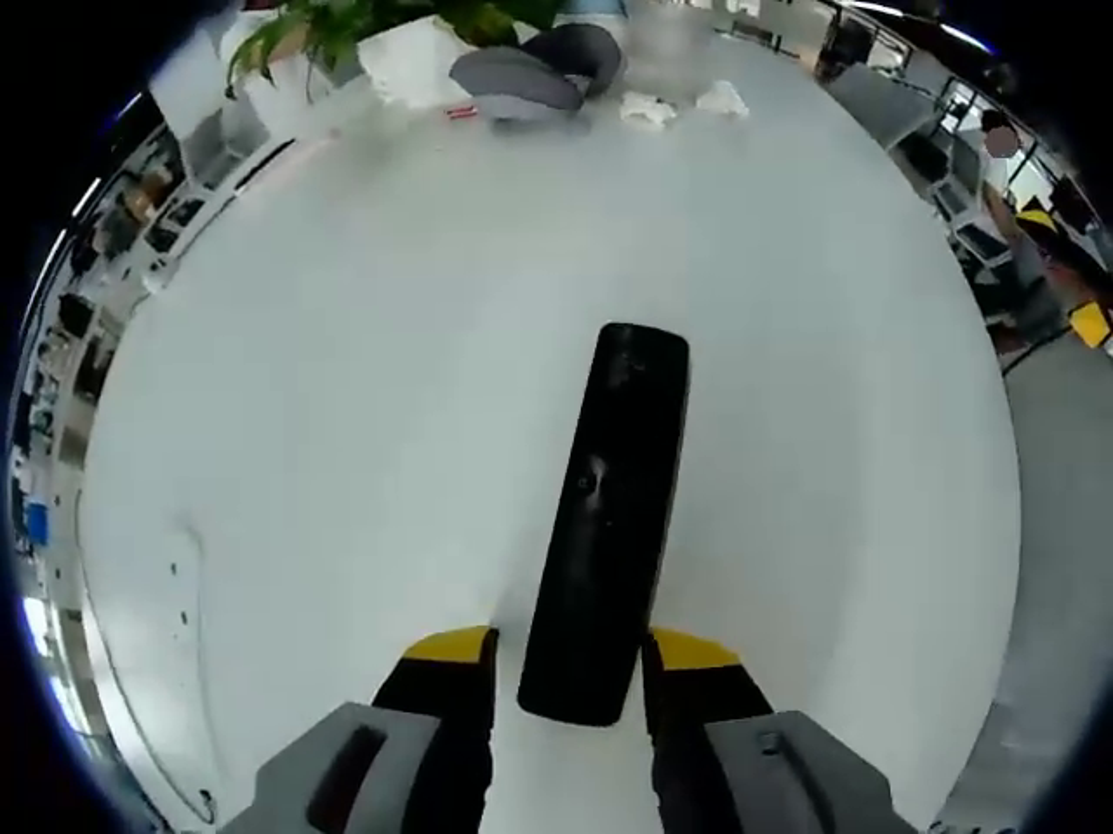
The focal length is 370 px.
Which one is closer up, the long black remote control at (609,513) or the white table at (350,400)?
the long black remote control
